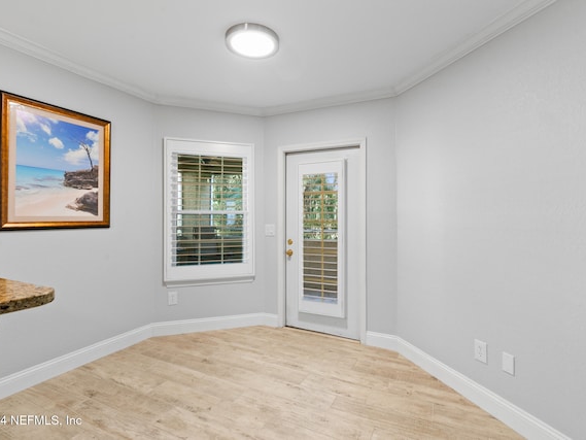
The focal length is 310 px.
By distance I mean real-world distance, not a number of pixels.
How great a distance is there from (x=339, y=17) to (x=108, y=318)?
306cm

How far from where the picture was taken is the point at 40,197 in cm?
241

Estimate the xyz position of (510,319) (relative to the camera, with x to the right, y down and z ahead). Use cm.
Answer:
(133, 61, 189)

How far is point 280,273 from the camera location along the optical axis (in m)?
3.57

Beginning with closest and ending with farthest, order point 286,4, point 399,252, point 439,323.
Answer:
1. point 286,4
2. point 439,323
3. point 399,252

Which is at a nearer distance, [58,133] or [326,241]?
[58,133]

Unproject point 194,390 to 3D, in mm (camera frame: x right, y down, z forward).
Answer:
(-708, 1220, 2268)

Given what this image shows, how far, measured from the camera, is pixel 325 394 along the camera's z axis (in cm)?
222

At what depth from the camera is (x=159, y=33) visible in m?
2.14

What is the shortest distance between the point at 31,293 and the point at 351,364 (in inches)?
95.5

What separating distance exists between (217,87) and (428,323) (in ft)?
9.31

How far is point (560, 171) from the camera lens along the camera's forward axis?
163 cm

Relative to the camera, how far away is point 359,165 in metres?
3.17

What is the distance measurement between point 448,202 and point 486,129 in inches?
22.8

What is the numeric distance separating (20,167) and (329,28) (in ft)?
7.78

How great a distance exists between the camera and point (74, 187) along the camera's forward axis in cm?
263

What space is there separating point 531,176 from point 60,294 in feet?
11.1

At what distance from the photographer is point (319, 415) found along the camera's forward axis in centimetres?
197

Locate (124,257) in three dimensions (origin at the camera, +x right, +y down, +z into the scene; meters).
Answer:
(-1.61, 0.35, 3.02)

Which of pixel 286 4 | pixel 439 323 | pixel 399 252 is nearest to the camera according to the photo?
pixel 286 4

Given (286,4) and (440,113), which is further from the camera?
(440,113)

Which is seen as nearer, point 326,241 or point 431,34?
point 431,34

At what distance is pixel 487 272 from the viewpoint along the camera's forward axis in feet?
6.72
